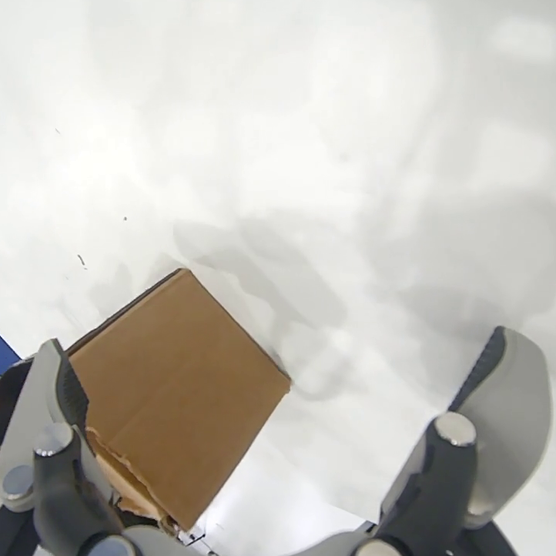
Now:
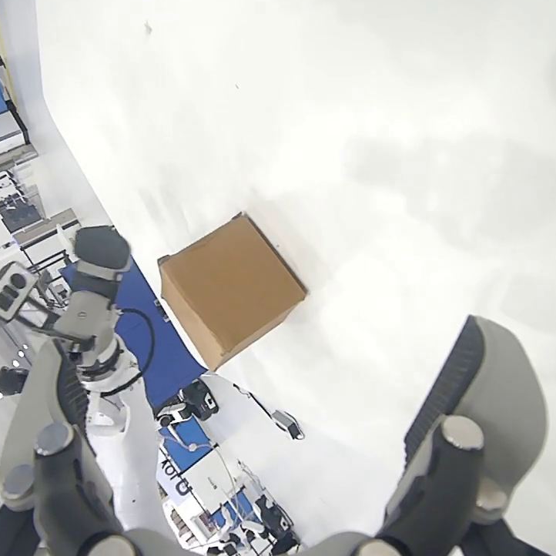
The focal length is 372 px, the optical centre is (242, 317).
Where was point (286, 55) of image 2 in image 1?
out of view
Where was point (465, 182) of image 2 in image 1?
[499, 76]
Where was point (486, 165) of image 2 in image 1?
out of view
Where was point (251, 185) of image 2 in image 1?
[62, 112]
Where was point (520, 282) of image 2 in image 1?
out of view
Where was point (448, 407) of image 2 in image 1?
on the gripper
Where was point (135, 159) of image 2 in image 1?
out of view
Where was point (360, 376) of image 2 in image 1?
hidden
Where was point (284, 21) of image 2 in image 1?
out of view
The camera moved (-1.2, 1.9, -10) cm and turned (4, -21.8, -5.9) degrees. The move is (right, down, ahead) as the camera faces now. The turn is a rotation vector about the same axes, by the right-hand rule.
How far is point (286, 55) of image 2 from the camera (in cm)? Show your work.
Match in image 1: out of view, so can't triangulate
Estimated depth: about 18.6 cm
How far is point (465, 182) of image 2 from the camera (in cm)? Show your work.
Match in image 1: (499, 76)
Lens distortion: too large to triangulate
Estimated depth: about 15.0 cm
